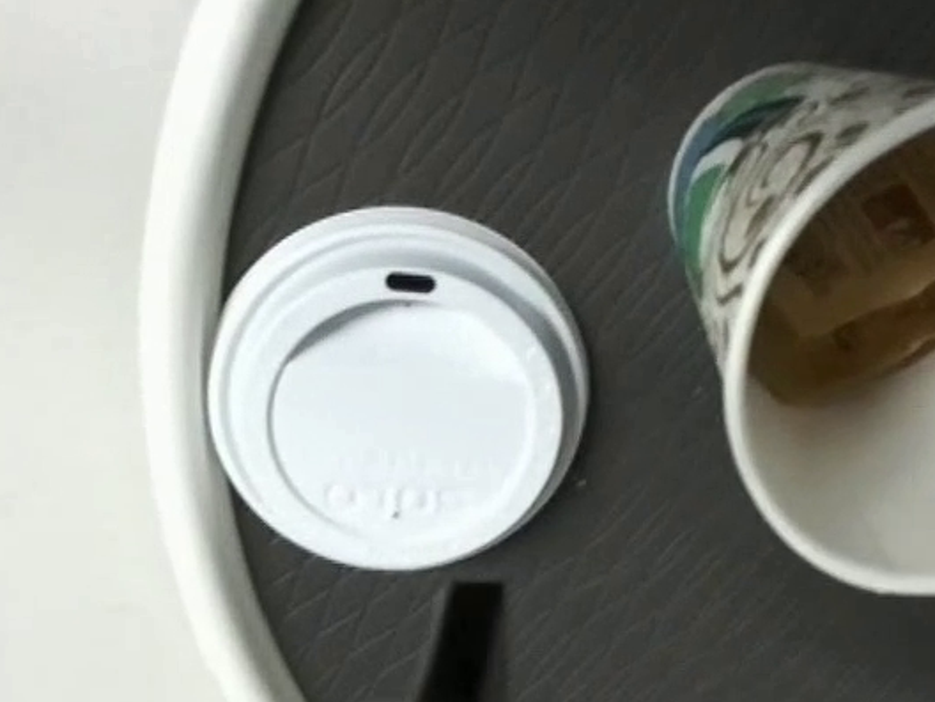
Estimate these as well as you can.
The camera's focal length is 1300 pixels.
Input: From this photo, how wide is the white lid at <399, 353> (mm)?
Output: 89 mm
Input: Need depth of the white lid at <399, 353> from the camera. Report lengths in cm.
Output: 30.2 cm
